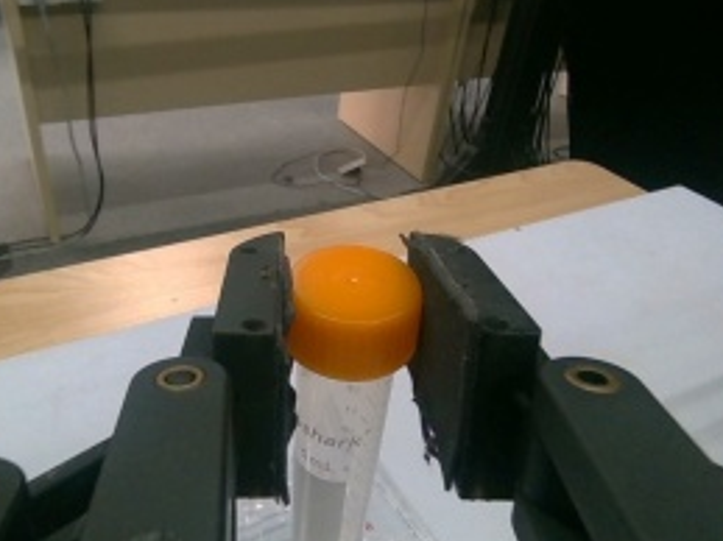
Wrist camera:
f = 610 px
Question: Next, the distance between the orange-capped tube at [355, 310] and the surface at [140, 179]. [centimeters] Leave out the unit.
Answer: 191.5

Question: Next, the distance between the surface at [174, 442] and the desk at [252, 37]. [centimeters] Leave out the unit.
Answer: 154.5

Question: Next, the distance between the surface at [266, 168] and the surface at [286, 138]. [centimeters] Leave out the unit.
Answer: 27.7

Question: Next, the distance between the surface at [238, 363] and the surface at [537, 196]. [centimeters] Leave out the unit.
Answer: 53.2

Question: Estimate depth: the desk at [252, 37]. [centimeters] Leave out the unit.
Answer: 146.6

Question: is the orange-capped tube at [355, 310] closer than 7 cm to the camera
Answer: no

